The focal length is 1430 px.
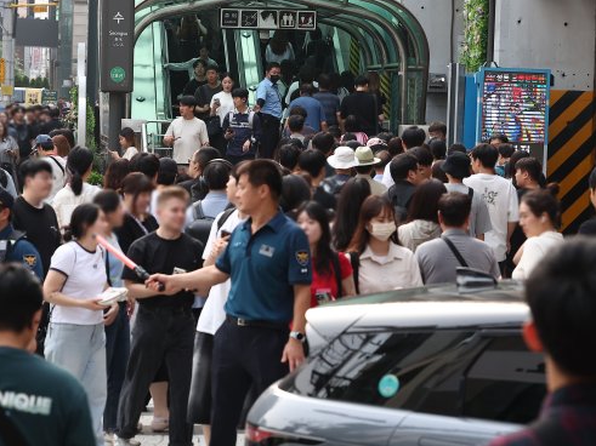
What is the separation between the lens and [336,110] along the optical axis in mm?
20753

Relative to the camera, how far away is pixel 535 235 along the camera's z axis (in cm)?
860

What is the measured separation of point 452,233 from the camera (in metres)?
8.50

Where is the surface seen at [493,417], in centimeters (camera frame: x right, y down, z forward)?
(65, 65, 479)

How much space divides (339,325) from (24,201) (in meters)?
4.82

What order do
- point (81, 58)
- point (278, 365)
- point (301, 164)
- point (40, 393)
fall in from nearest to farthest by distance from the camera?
point (40, 393) < point (278, 365) < point (301, 164) < point (81, 58)

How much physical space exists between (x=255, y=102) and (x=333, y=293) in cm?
1498

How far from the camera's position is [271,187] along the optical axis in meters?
7.31

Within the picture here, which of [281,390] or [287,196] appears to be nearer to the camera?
[281,390]

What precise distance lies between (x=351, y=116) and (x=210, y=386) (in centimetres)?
1052

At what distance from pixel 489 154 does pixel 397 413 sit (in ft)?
22.7

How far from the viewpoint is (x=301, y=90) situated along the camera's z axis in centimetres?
2159

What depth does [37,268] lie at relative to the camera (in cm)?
853

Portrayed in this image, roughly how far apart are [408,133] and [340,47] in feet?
44.7

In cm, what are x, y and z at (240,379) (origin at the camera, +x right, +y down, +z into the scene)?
(-29, 81, 740)

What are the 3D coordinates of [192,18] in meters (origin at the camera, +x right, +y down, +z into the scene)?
(-1.85, -3.58, 25.05)

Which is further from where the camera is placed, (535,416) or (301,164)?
(301,164)

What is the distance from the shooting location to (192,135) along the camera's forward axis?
17686 mm

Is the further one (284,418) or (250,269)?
(250,269)

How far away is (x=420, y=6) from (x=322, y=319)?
20598mm

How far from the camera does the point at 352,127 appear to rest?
60.1 ft

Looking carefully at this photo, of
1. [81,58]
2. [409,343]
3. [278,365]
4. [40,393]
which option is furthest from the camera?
[81,58]

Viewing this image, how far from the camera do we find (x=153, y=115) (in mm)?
24172
